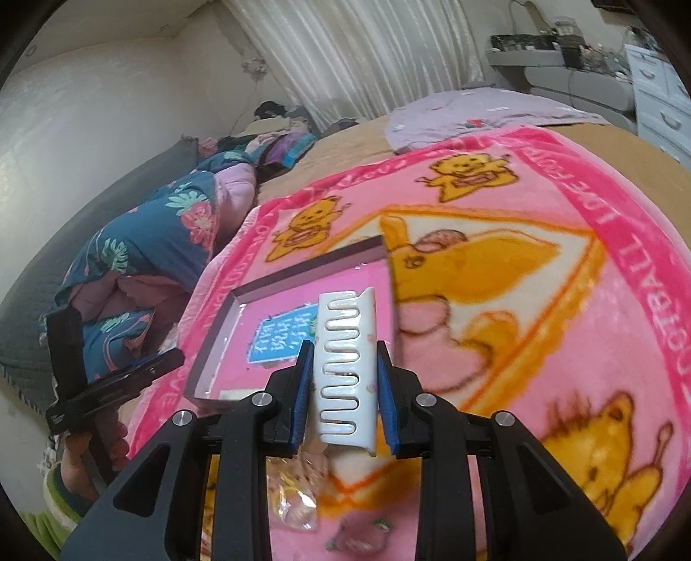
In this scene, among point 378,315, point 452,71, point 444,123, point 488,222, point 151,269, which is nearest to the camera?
point 378,315

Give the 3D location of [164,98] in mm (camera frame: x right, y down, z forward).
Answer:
(-1685, -1749, 1602)

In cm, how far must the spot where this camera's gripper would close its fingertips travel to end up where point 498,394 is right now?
15.3

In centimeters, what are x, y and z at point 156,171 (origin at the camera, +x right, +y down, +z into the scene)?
(-131.7, -79.5, 140.3)

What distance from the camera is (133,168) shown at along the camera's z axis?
4.472 feet

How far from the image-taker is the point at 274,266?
0.526 metres

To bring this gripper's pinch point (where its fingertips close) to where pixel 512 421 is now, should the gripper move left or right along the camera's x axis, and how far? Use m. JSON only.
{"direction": "right", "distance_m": 0.050}

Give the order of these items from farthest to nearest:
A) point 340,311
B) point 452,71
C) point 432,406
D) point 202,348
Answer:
point 452,71 → point 202,348 → point 340,311 → point 432,406

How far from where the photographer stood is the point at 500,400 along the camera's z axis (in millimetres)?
178

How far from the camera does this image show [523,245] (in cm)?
27.8

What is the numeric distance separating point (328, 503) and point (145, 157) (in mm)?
2320

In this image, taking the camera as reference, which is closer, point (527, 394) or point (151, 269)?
point (527, 394)

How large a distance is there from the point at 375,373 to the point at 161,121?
264.0cm

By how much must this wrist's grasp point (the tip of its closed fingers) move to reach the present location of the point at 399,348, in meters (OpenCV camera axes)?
(0.059, 0.032, 0.143)

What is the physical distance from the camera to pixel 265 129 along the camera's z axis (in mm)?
1986

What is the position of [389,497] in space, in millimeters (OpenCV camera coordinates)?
(37, 171, 158)

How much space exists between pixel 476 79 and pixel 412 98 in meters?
0.741

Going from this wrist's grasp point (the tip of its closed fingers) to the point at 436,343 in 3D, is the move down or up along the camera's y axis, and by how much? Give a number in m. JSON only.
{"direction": "down", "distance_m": 0.025}

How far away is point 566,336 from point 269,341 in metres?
0.365

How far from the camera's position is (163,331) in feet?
2.026

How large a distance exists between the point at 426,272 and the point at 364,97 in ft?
8.431

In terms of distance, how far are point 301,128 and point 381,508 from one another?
2.462m

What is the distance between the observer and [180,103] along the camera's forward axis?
1.789 metres

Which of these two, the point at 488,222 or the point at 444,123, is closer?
the point at 488,222

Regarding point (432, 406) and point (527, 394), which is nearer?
point (432, 406)

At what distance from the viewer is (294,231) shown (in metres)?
0.608

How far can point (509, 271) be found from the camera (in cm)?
26.5
